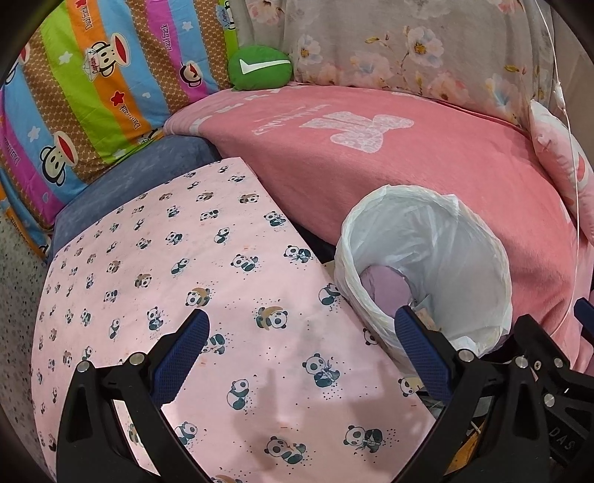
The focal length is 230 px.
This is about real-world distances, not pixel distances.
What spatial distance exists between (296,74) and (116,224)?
1.14 metres

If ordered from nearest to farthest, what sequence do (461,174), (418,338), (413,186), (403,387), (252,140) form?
1. (418,338)
2. (403,387)
3. (413,186)
4. (461,174)
5. (252,140)

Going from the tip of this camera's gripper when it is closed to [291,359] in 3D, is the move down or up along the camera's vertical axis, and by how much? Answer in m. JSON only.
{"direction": "down", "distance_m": 0.079}

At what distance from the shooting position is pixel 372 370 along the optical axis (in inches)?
7.39

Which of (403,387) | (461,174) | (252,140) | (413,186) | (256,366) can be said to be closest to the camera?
(403,387)

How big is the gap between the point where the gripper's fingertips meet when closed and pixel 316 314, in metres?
0.11

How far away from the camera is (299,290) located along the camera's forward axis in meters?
0.26

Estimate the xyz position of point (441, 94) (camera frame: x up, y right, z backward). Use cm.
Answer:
(59.3, 55.7, -64.1)

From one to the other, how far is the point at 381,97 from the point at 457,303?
0.75m

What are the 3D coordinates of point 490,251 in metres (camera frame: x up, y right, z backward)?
(-0.012, 0.276, -0.252)

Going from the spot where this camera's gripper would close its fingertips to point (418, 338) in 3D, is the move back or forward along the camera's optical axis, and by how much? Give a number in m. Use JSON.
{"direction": "back", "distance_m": 0.047}

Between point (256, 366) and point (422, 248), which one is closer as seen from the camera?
point (256, 366)

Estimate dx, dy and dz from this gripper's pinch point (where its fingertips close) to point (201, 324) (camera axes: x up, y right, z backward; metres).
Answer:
(-0.005, -0.049, 0.032)

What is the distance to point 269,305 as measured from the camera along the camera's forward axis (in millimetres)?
248

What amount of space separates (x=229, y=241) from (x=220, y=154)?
539mm

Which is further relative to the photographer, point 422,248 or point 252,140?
point 252,140

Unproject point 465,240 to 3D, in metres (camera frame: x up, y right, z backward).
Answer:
(0.005, 0.256, -0.293)

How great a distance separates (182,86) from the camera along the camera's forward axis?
0.79 metres

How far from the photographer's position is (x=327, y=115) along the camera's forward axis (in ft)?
1.81

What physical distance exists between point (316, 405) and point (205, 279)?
0.20 m

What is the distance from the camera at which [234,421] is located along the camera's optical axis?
16.2 cm

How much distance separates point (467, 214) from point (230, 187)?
1.383ft

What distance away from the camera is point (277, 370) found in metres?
0.20

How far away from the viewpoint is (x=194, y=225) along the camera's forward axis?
1.170 feet

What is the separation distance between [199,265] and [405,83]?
997mm

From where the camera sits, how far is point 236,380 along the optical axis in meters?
0.19

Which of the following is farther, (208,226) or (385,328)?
(208,226)
